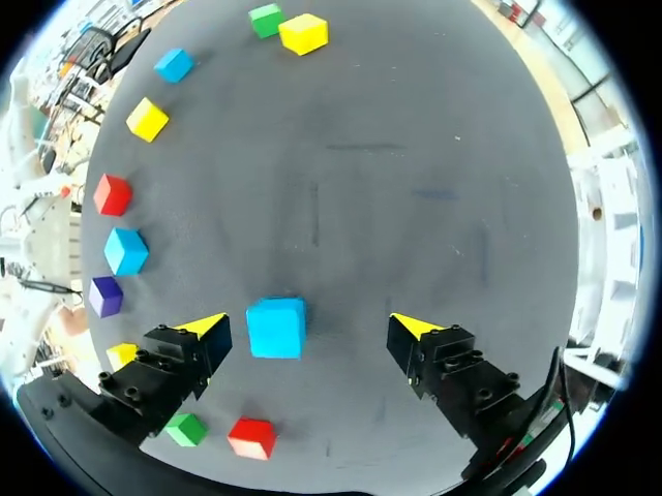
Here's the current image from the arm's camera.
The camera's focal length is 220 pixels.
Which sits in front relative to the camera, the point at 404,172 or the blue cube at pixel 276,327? the blue cube at pixel 276,327
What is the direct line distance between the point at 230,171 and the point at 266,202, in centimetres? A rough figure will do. roughly 4cm
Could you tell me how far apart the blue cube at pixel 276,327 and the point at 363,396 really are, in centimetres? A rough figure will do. roughly 10cm
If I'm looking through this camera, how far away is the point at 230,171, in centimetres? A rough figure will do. roughly 15cm
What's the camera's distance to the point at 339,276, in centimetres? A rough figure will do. roughly 14cm
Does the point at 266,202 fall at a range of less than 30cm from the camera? yes
